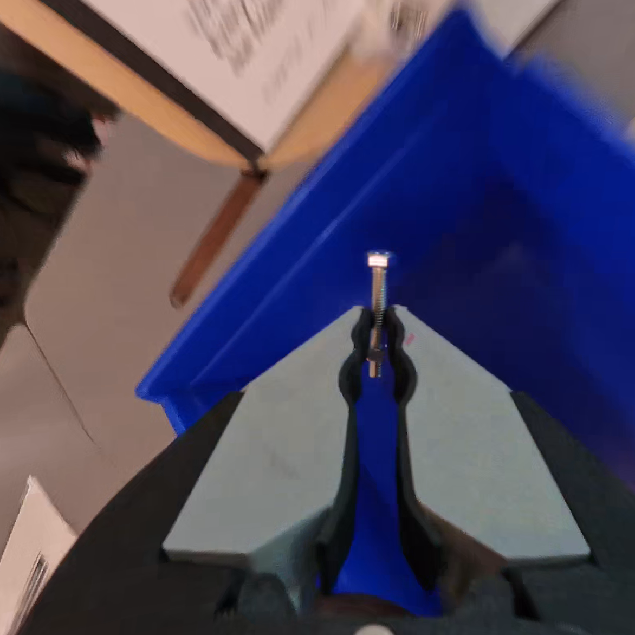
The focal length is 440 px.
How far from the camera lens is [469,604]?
52 mm

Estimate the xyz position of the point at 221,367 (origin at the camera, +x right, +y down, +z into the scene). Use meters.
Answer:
(-0.047, 0.029, 0.242)

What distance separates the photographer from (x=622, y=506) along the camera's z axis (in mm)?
62

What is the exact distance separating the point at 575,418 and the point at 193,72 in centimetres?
21.6

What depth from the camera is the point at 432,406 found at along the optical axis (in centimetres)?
8.8

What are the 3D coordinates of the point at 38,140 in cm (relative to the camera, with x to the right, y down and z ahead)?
(-105.8, -67.9, 197.8)

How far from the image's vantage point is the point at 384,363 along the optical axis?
0.861 feet

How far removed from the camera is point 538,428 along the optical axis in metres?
0.079

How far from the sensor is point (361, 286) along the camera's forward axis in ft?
0.812

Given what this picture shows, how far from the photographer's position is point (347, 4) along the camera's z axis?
143 millimetres

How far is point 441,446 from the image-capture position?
0.077 m

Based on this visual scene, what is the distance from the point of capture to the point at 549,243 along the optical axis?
21.5 centimetres

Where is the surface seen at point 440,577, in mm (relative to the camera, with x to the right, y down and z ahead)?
(22, 45, 69)
